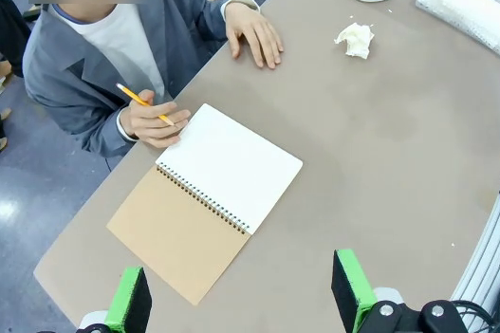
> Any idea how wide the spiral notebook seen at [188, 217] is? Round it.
Around 11 inches
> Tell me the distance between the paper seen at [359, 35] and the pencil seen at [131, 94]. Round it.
Around 17 inches
